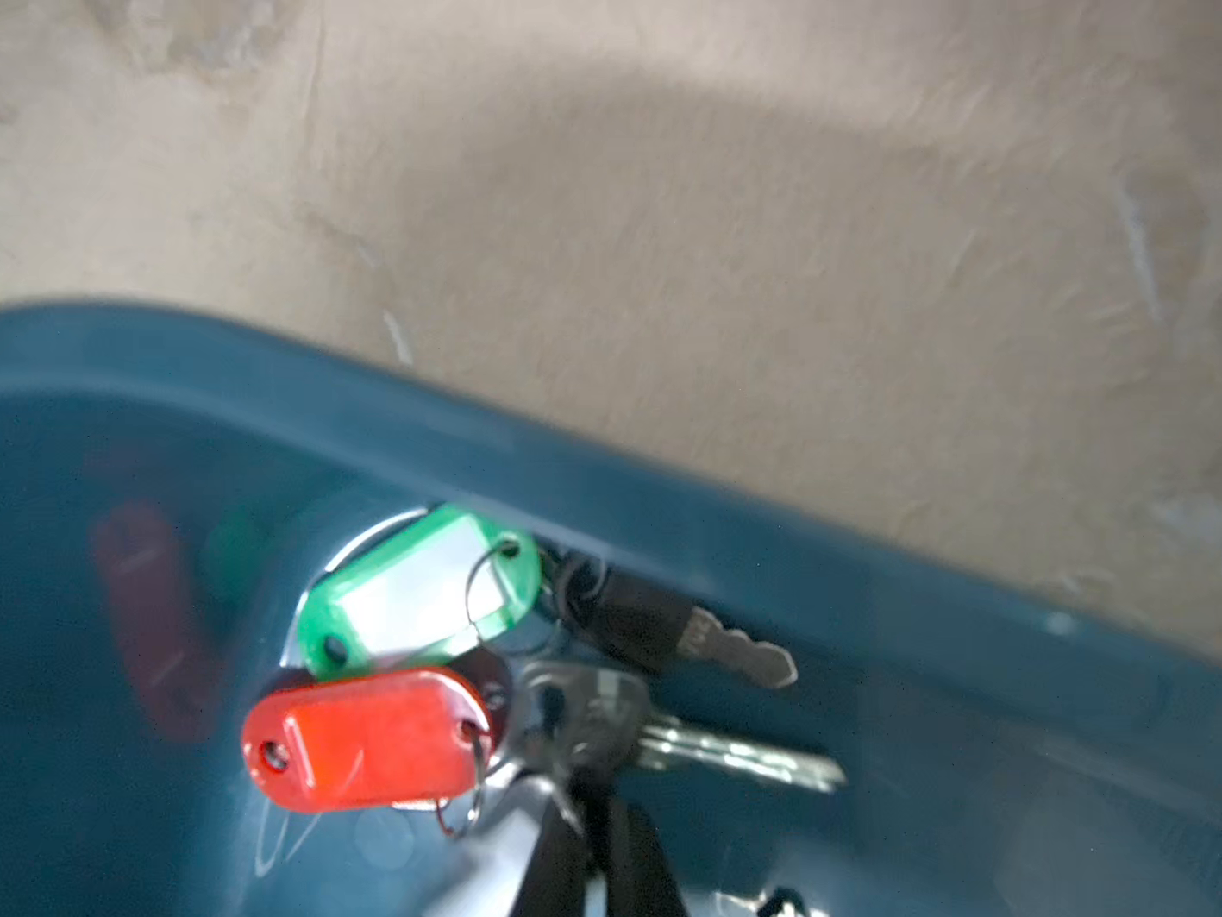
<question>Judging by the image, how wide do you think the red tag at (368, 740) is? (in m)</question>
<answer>0.022 m.</answer>
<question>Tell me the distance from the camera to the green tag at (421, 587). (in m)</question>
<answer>0.099 m.</answer>
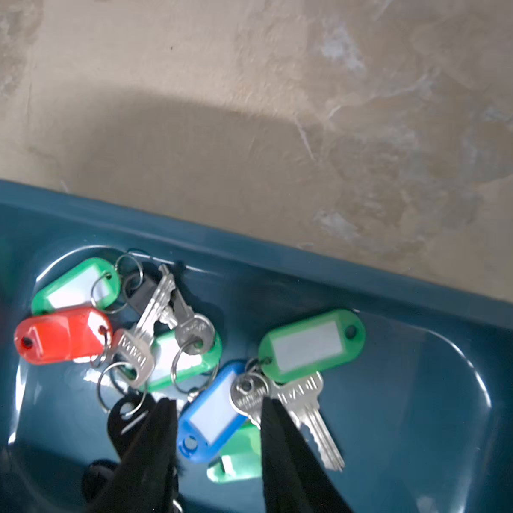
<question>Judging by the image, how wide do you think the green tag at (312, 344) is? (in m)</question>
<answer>0.023 m.</answer>
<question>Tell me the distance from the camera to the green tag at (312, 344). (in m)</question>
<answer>0.126 m.</answer>
